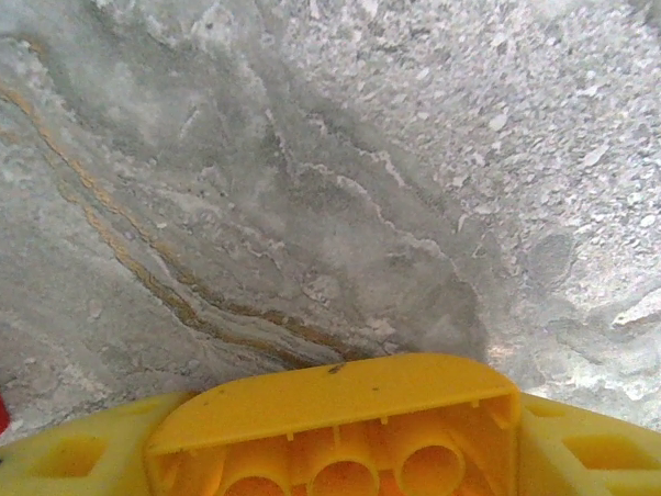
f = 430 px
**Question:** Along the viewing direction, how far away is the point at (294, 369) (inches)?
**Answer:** 4 in

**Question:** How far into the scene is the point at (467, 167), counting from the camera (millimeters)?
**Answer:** 87 mm

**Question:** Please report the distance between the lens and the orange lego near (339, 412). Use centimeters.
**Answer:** 7 cm

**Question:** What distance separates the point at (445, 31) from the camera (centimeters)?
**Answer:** 8 cm

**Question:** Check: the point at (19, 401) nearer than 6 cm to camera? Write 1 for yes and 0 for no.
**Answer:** 0

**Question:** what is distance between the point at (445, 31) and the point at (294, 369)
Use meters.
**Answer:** 0.07 m

